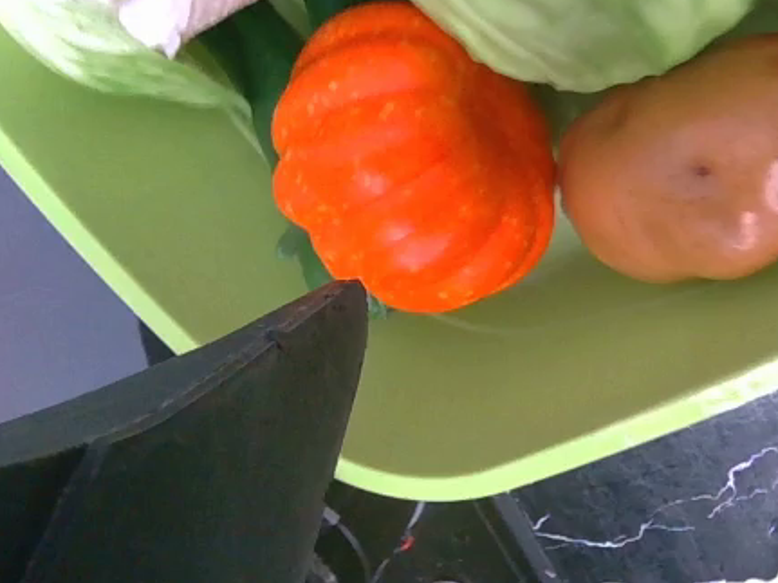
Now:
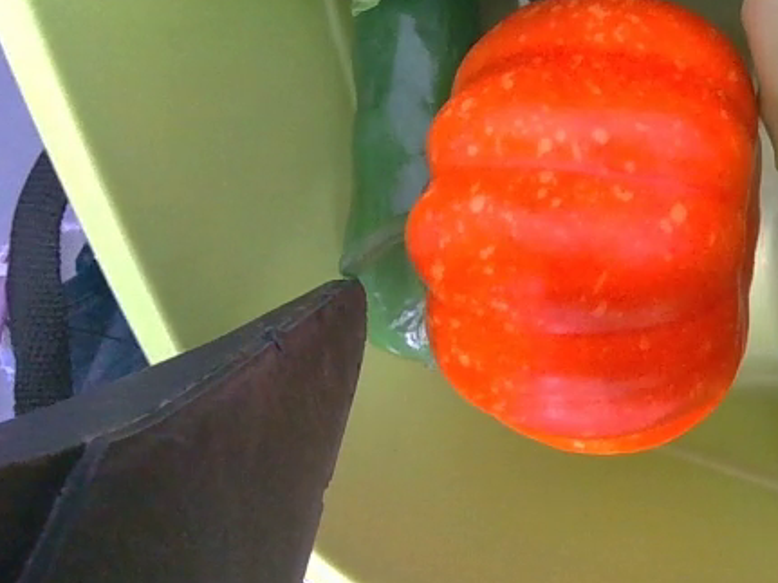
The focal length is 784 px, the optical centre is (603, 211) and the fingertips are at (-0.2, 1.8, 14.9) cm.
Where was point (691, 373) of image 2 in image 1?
[451, 201]
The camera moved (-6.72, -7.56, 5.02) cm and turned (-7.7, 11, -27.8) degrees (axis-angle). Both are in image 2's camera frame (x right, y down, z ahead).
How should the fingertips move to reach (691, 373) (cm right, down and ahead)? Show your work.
In image 1: (451, 201)
Lens distortion: small
With the camera's turn undone = (451, 201) rotated by (7.7, -11, 27.8) degrees = (339, -18)
Shift in y = -18 - 373 = -391 px
Pixels from centre = -18 - 211 = -229 px
Depth = (focal length × move down - pixels from centre × move ahead) / shift = (784 × (-7.56) - (-229) × 5.02) / (-391) = (-5927.04 - (-1149.58)) / (-391) = -4777.46 / (-391) = 12.2 cm
Right of the camera = (x - centre x) × depth / focal length = (691 - 603) × 12.2 / 784 = 1.4 cm
Down from the camera = (y - centre y) × depth / focal length = (373 - 211) × 12.2 / 784 = 2.5 cm
From the fingertips = (right, down, depth) - fingertips = (1.4, 2.5, 12.2) - (-0.2, 1.8, 14.9) = (1.6, 0.7, -2.7) cm
If I closed now, would that point be between the fingertips? maybe
